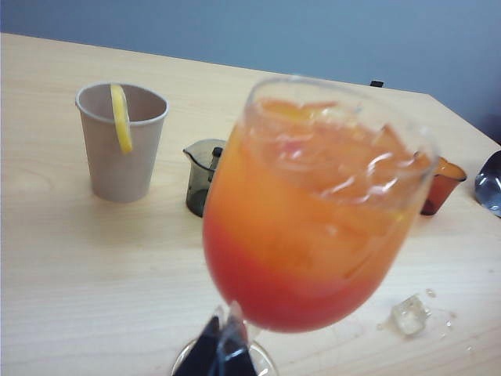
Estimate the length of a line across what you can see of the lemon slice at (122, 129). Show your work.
True size ≈ 5.2 cm
Endpoints: (117, 84), (125, 154)
Apparent size = sqrt((125 - 117)^2 + (154 - 84)^2) = 70 px
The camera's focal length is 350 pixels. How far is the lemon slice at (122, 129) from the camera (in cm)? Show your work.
Distance = focal length * true size / apparent size = 350 * 5.2 / 70 = 26.0 cm
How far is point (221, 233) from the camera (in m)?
0.121
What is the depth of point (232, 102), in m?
0.588
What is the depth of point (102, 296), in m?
0.263
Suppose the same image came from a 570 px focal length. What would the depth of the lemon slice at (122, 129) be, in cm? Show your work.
Distance = focal length * true size / apparent size = 570 * 5.2 / 70 = 42.3 cm
